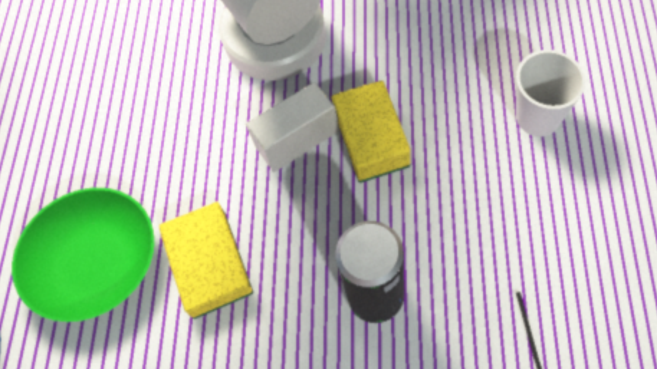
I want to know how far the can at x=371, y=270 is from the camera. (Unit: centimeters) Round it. 56 cm.
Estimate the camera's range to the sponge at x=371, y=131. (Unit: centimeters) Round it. 71 cm.
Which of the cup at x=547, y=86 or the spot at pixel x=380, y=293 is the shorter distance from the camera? The spot at pixel x=380, y=293.
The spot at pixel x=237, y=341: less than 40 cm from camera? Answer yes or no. No.
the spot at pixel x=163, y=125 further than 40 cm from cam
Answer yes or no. Yes.
